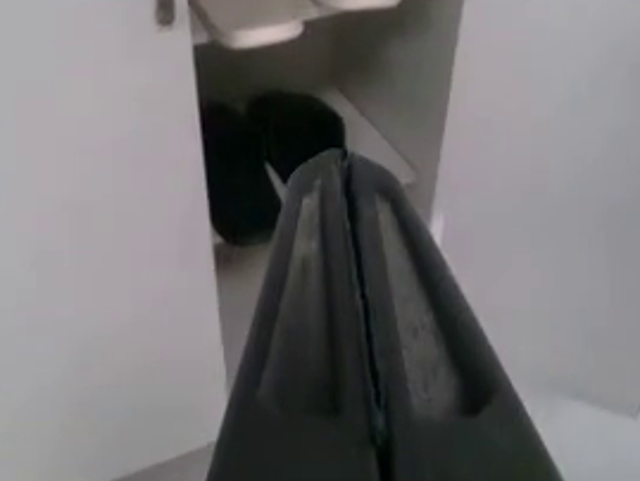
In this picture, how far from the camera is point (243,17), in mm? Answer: Its depth is about 578 mm.
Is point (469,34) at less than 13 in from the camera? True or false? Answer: false
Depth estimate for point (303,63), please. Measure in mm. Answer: 910 mm.
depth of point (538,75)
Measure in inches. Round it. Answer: 25 in.
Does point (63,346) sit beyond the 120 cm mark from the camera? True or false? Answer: false
